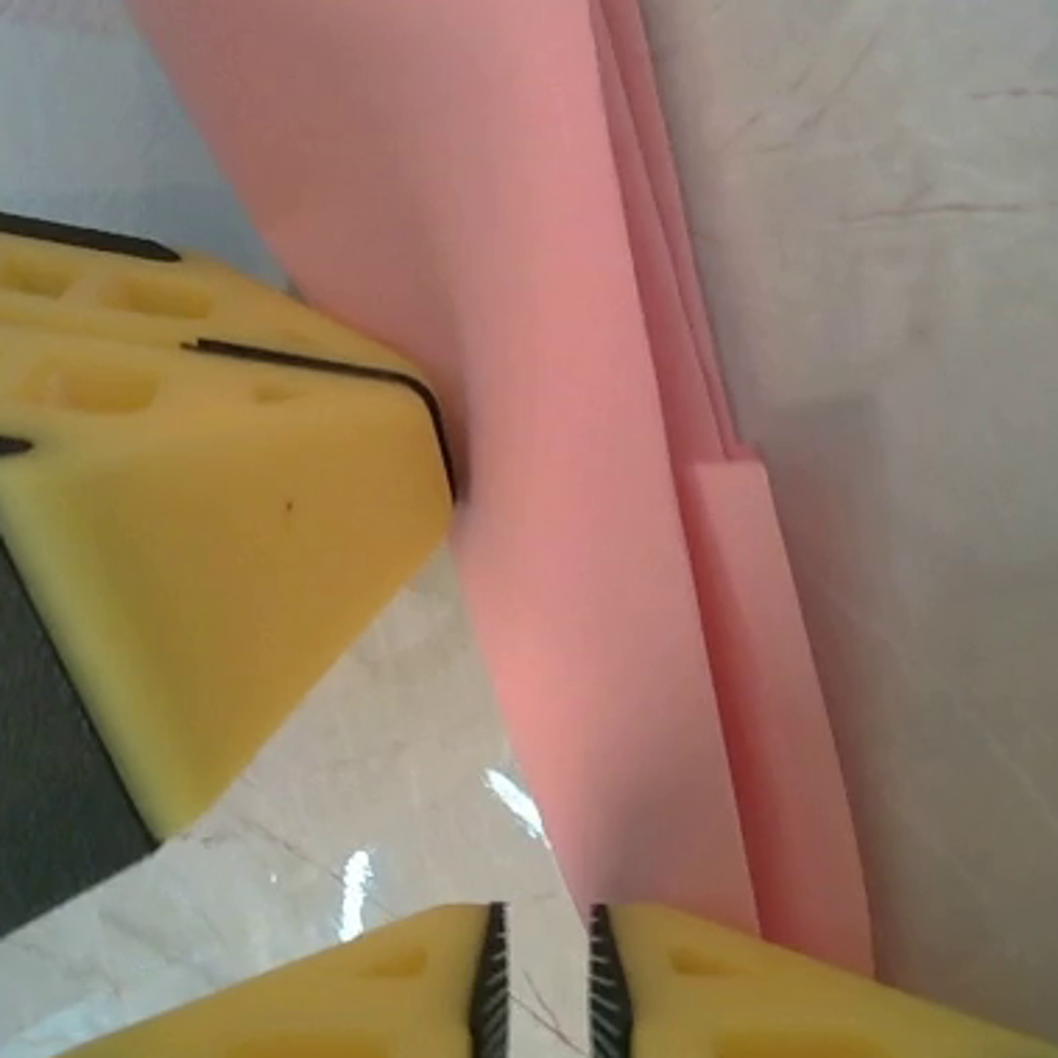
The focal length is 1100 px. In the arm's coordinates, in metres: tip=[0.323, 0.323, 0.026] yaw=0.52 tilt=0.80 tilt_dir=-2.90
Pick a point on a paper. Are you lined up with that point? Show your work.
Paper: pixel (406, 60)
Going straight down, the gripper lands at: (636, 904)
Error right in the picture ≈ -0.023 m
Error up in the picture ≈ 0.074 m
Picture right, in the arm's axes = (cos(yaw), sin(yaw)) = (cos(0.52), sin(0.52)) = (0.868, 0.497)
Picture up, in the arm's axes = (-sin(yaw), cos(yaw)) = (-0.497, 0.868)
Move = error right × picture right + error up × picture up = -0.023 × (0.868, 0.497) + 0.074 × (-0.497, 0.868) = (-0.057, 0.053) m
Target = tip + move = (0.323, 0.323) + (-0.057, 0.053) = (0.266, 0.376) m
Length of the move = √((-0.057)² + 0.053²) = 0.078 m
Lined up (within 0.02 m)? 0.078 ≥ 0.02, so no
